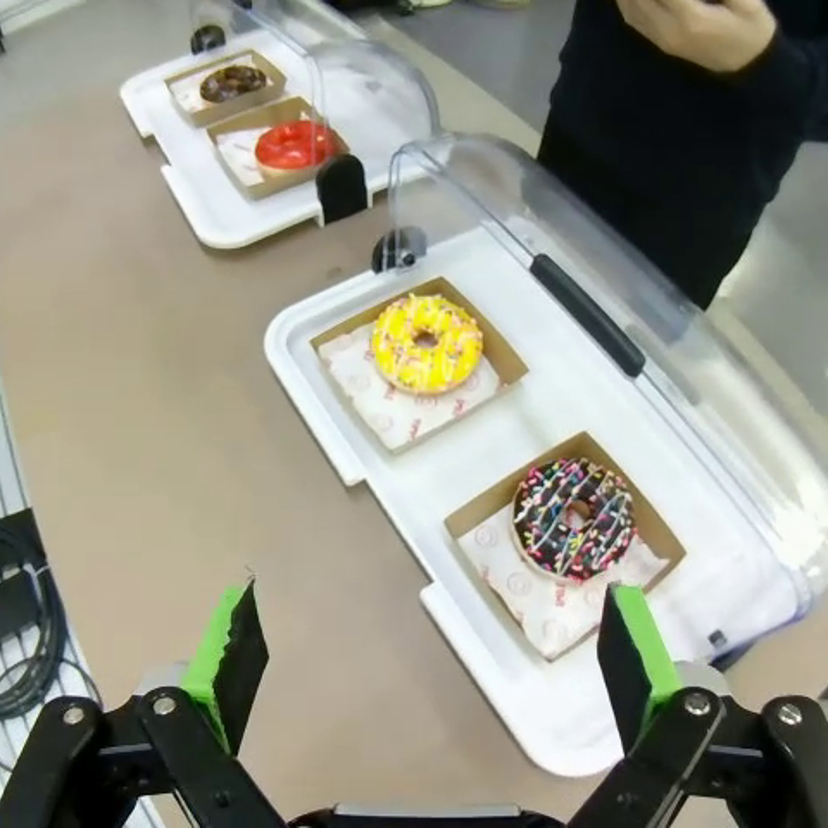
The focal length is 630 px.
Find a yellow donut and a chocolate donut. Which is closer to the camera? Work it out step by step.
Yellow donut: at (426, 344), depth ≈ 53.7 cm
Chocolate donut: at (573, 508), depth ≈ 44.8 cm
Comparison: 44.8 < 53.7
Closer: chocolate donut
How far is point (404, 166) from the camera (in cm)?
44.7
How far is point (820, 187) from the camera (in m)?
2.206
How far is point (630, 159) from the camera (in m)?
0.640
